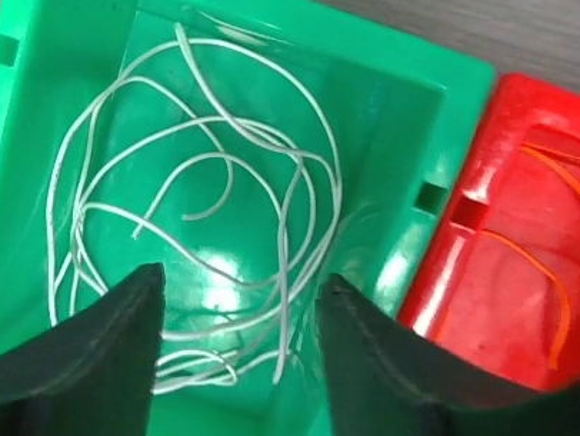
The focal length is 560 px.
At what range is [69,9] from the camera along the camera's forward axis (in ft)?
0.488

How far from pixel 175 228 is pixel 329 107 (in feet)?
0.247

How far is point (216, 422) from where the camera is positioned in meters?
0.221

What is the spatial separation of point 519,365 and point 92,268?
17.5cm

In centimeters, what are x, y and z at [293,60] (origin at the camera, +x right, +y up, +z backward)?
(0.1, 5.7, -20.4)

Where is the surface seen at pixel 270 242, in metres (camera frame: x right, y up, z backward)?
(-0.008, -0.010, -0.219)

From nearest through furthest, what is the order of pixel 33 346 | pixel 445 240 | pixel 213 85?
1. pixel 33 346
2. pixel 445 240
3. pixel 213 85

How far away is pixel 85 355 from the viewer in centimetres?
8.6

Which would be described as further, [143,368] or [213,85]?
[213,85]

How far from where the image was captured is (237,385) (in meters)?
0.229

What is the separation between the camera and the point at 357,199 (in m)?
0.198

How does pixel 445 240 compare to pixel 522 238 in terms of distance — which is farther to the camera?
pixel 522 238

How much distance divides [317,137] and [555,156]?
0.086 m

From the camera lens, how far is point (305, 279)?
0.215 meters

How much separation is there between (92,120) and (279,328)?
0.352 feet

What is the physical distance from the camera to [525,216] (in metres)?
0.217

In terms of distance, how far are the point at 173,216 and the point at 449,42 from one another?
12.2cm

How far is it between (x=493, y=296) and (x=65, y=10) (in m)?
0.181

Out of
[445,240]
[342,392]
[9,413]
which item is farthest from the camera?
[445,240]

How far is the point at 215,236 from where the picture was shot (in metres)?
0.219

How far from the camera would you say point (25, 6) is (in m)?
0.131

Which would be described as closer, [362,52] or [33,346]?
[33,346]

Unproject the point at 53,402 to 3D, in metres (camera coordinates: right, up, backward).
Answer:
(-0.029, -0.023, -0.067)
